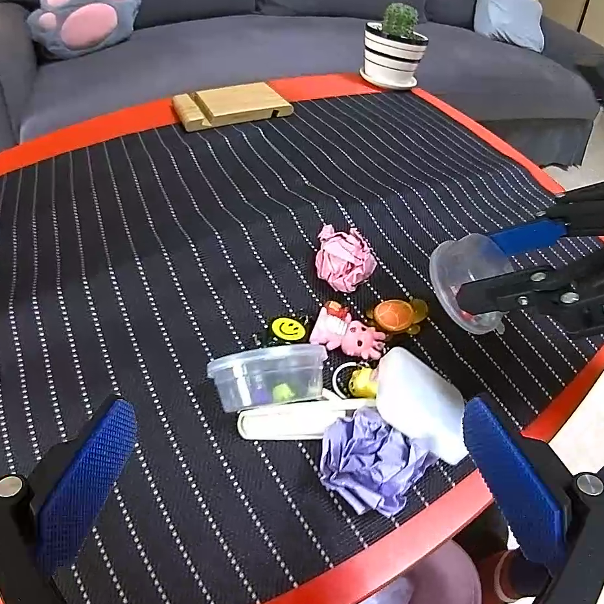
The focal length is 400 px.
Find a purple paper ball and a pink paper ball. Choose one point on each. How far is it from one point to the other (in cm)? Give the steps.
Purple paper ball: pixel (371, 464), depth ≈ 16.3 cm
Pink paper ball: pixel (346, 260), depth ≈ 25.0 cm
Gap across the image ≈ 9.6 cm
Depth gap = 25.0 - 16.3 = 8.7 cm
Total distance = √(gap across the image² + depth gap²) = √(9.6² + 8.7²) = 13.0 cm
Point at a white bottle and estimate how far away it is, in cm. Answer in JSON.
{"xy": [419, 403], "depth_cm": 17.8}
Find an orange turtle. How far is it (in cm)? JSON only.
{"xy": [400, 315], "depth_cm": 24.7}
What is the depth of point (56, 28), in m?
0.628
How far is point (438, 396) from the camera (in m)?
0.192
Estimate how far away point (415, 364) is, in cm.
20.6
